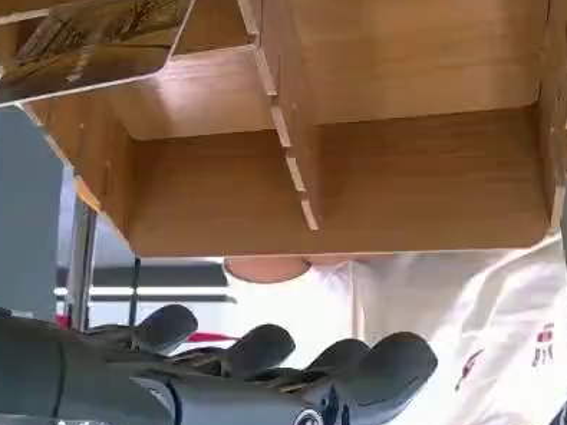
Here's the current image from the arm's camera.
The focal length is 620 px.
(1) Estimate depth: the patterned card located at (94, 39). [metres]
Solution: 0.174 m
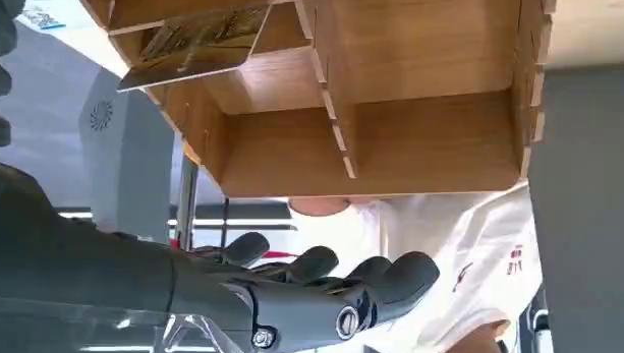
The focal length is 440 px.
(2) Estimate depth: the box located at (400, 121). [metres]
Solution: 0.281 m
